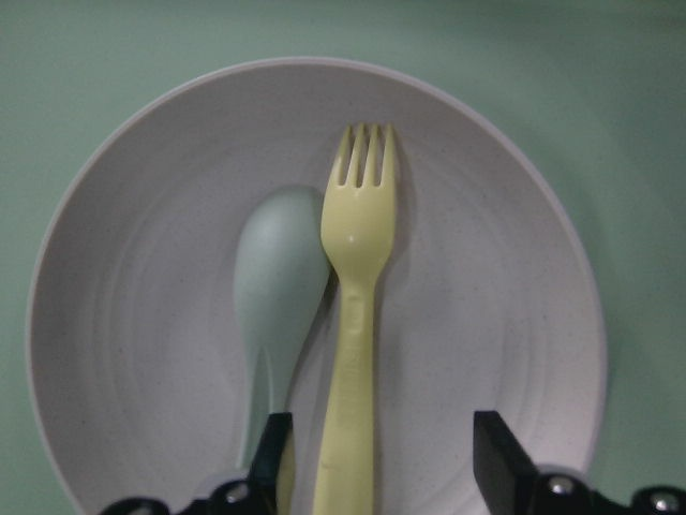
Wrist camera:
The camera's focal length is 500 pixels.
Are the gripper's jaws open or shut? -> Open
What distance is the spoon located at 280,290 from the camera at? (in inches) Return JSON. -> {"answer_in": 6.8}
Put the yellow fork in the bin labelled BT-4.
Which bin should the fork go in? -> Bin BT-4
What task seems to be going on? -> The gripper seems to be reaching for the cutlery on a plate.
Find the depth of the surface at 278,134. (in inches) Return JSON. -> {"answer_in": 6.9}
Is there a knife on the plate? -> No, there is no knife on the plate.
